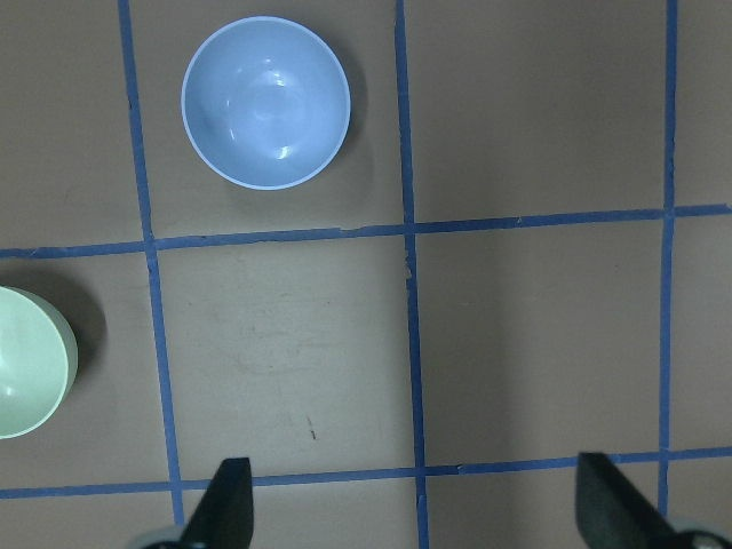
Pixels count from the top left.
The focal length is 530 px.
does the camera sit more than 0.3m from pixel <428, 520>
yep

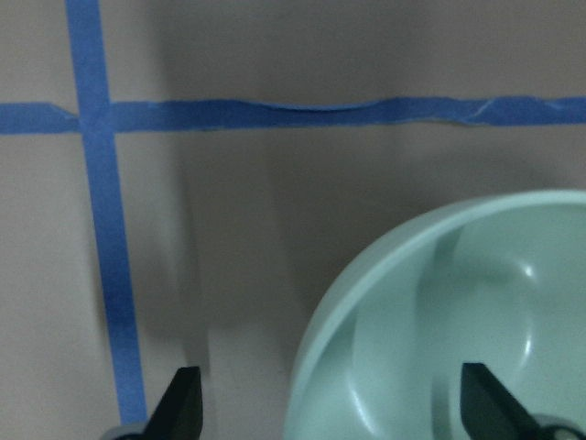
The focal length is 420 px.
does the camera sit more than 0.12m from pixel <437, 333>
yep

